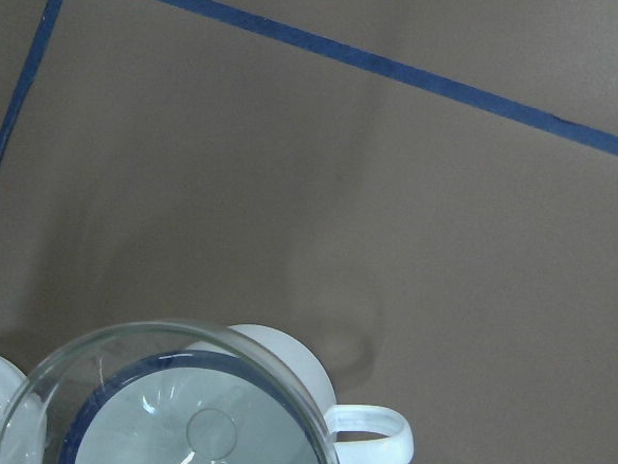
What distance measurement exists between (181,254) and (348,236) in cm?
9.8

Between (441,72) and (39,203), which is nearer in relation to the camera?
(441,72)

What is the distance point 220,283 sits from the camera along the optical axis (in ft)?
0.93

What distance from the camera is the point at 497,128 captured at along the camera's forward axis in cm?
26.9

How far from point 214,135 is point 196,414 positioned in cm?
15.6

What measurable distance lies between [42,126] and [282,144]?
5.82 inches

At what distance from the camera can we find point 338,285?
0.28 metres

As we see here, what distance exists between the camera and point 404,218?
273 millimetres

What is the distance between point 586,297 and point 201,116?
234mm

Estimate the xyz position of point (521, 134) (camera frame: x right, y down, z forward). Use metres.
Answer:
(0.114, -0.053, 0.268)

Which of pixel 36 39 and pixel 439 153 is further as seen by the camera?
pixel 36 39

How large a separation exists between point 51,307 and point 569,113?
31.5 centimetres

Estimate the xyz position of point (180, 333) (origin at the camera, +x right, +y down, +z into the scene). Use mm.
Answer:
(-61, 48, 231)

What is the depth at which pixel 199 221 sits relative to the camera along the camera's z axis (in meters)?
0.28

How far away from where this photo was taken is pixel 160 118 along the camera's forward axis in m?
0.29

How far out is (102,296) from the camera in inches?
11.43

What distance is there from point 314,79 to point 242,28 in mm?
53

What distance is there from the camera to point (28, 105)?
0.976ft

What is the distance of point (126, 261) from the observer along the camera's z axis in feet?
0.95

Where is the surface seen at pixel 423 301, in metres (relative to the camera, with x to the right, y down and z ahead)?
(0.063, 0.038, 0.271)
